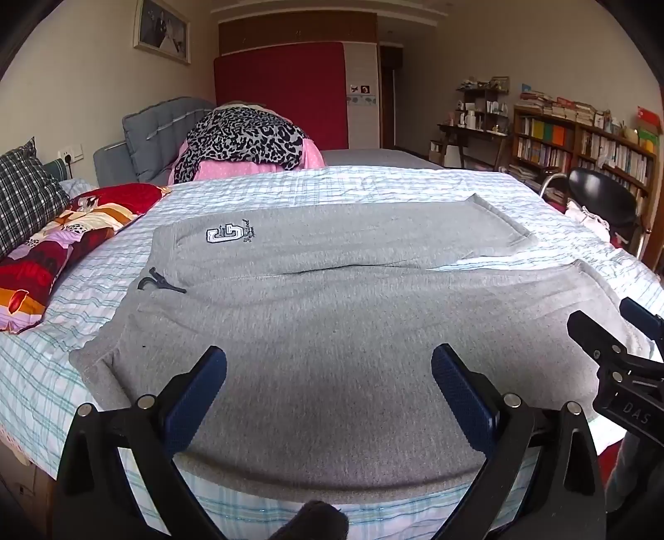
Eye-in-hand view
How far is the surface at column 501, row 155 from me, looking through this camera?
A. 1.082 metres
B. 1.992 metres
B
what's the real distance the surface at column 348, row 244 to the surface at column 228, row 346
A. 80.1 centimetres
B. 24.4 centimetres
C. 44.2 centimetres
B
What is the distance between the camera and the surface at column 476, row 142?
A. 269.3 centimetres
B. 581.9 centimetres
A
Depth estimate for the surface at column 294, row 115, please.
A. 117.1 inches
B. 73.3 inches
A
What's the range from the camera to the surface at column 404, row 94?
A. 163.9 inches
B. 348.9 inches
A
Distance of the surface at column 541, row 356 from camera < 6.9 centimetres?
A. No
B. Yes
A
